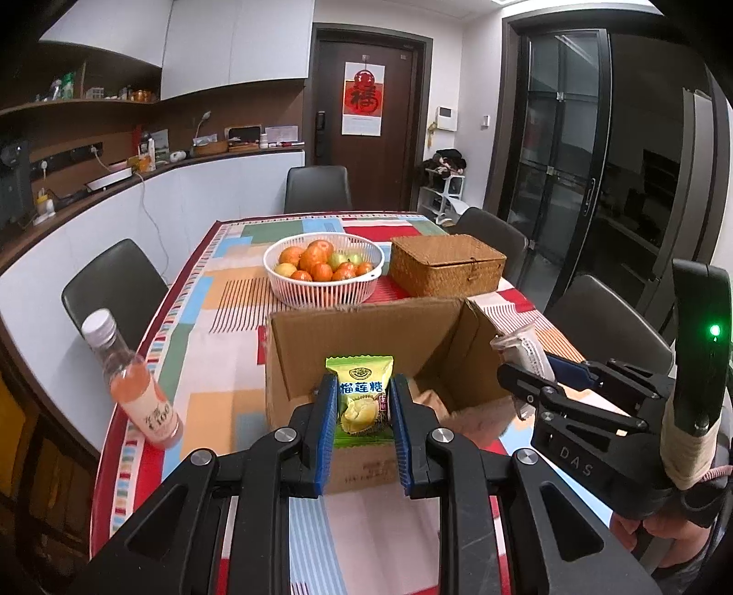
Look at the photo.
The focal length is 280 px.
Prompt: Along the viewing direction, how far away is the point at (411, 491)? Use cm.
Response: 6.2

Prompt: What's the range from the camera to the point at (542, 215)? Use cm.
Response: 141.8

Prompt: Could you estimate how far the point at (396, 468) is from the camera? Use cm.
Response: 23.8

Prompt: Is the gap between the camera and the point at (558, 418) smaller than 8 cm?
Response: no

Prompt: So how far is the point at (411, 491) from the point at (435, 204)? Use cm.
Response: 235.1

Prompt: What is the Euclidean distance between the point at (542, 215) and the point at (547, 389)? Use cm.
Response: 174.9

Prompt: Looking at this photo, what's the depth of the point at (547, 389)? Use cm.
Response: 13.2

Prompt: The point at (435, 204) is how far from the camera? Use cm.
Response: 214.5

